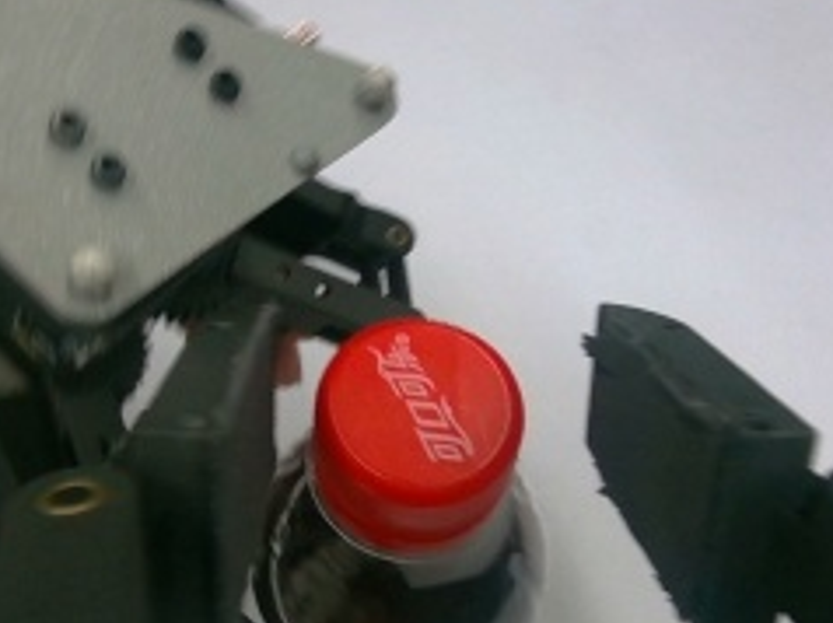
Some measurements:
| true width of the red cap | 1 inch |
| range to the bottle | 5 inches |
